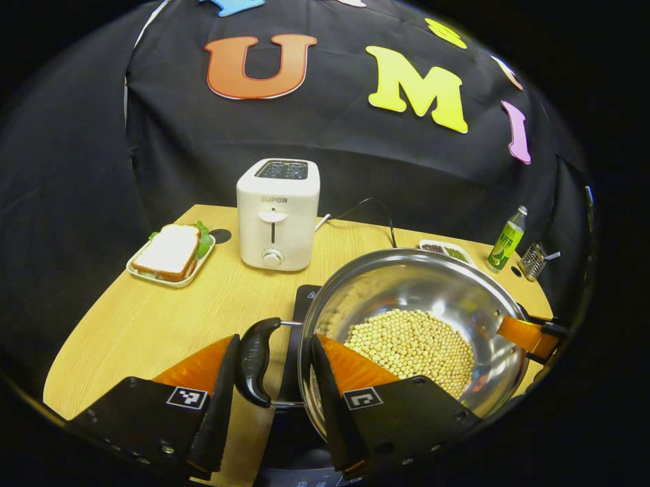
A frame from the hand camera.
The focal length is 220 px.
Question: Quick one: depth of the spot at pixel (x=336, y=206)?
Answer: approximately 0.606 m

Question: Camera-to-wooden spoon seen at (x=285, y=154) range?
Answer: I don't see a wooden spoon.

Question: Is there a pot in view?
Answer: yes

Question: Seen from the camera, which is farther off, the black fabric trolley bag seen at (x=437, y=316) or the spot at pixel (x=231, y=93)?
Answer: I can't tell, because I don't see any black fabric trolley bag.

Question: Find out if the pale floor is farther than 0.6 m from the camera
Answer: I can't tell, because I don't see any pale floor.

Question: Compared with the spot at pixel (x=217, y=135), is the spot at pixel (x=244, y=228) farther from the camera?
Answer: no

